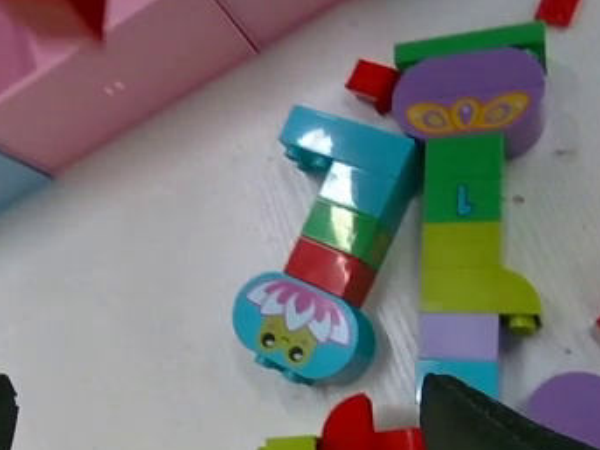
Would the red plastic brick at (x=557, y=9) appear on the left or right if this photo were shown unmirrored?
(A) left
(B) right
(B) right
If I nudge the red plastic brick at (x=557, y=9) horizontally to decrease its separation from the gripper, does it move right or left?
(A) right
(B) left
(B) left
After spinning the image a full circle, would the pink plastic bin at (x=44, y=100) lie left or right of centre?
(A) right
(B) left
(B) left
